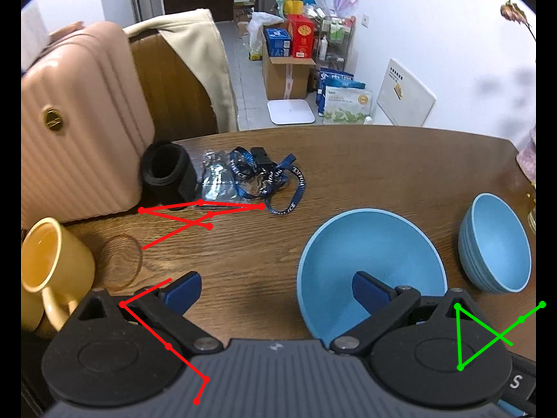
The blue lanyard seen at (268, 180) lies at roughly 30.5 centimeters from the camera.
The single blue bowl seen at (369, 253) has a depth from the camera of 24.5 centimeters.
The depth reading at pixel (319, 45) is 144.5 centimeters.
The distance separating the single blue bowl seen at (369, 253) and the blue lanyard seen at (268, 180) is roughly 15.2 centimeters.
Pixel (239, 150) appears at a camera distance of 31.9 centimeters.
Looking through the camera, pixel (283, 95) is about 167.9 centimeters away.
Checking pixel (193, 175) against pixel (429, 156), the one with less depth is pixel (193, 175).
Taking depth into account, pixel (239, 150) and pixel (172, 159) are 9.3 centimeters apart.
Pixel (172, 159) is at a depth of 27.7 centimeters.
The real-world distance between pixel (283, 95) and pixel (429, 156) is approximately 154.3 centimeters.
